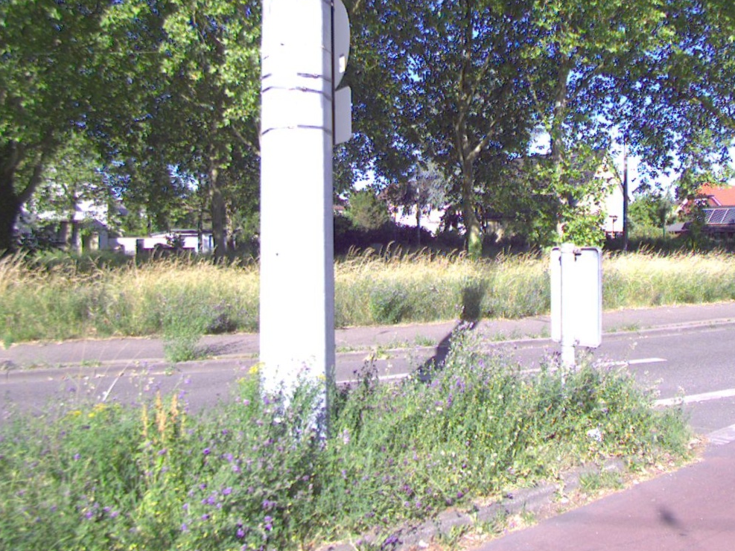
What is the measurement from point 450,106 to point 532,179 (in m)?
6.01

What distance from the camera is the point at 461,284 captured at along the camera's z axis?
14.8 meters

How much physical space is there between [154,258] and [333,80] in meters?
8.75

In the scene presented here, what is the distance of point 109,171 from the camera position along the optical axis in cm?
4863

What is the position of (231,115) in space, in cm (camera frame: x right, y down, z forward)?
(-437, -496, 2394)

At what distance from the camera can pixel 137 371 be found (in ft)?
32.4

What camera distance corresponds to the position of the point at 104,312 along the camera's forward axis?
12238 mm

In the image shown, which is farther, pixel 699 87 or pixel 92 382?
pixel 699 87

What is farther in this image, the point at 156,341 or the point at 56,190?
the point at 56,190

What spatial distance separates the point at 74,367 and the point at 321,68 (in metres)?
6.57

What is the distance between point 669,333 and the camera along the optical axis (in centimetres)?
1301

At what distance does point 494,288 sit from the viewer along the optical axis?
1534cm

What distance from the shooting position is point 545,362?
9952mm

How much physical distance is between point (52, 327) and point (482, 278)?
805 cm

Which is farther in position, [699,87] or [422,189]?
[422,189]

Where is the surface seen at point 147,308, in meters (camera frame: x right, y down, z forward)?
(-3.52, 0.51, 12.13)

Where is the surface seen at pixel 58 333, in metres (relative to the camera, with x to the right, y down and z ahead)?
(-4.76, 0.86, 11.72)

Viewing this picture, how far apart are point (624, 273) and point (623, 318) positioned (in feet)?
7.59

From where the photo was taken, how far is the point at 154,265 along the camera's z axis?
12843 millimetres

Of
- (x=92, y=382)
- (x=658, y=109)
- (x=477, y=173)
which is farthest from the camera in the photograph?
(x=477, y=173)

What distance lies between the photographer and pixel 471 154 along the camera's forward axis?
32.3 m

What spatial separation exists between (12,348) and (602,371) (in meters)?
8.14

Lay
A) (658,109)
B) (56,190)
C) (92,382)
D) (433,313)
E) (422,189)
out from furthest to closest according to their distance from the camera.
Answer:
(422,189) > (56,190) > (658,109) > (433,313) > (92,382)
